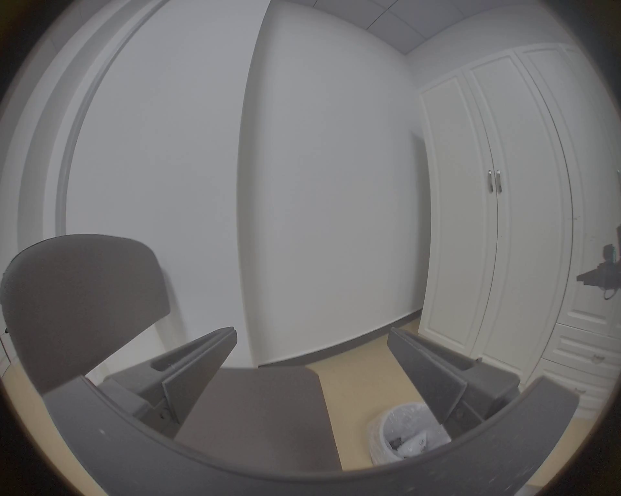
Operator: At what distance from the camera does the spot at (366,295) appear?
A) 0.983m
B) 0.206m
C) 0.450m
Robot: A) 0.983m
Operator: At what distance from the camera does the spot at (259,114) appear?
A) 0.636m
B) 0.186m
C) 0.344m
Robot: A) 0.636m
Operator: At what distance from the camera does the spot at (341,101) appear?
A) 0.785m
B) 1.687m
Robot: A) 0.785m
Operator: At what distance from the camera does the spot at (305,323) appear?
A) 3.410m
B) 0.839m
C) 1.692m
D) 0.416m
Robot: B) 0.839m
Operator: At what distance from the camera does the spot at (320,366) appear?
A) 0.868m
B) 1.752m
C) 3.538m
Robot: A) 0.868m
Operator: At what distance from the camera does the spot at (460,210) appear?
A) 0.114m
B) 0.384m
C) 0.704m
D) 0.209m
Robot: C) 0.704m
